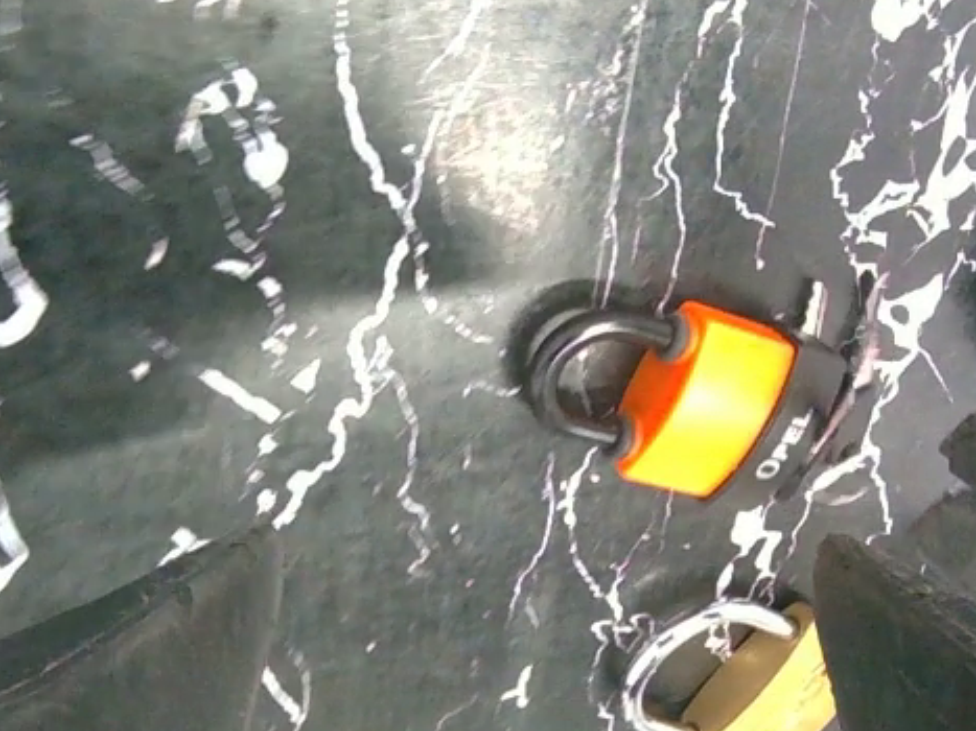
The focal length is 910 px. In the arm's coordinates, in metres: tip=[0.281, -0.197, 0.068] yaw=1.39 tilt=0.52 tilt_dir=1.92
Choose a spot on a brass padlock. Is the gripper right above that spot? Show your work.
Brass padlock: at (759, 713)
Spot straight below the gripper: (430, 395)
Gap right in the picture ~ 0.094 m
Gap up in the picture ~ -0.139 m
Picture right, in the arm's axes = (cos(yaw), sin(yaw)) = (cos(1.39), sin(1.39)) = (0.180, 0.984)
Picture up, in the arm's axes = (-sin(yaw), cos(yaw)) = (-0.984, 0.180)
Move = gap right * picture right + gap up * picture up = 0.094 * (0.180, 0.984) + (-0.139) * (-0.984, 0.180) = (0.154, 0.067) m
New position = tip + move = (0.281, -0.197) + (0.154, 0.067) = (0.435, -0.130) m
Distance to move = sqrt(0.154**2 + 0.067**2) = 0.168 m
Lined up (within 0.02 m)? 0.168 >= 0.02, so no
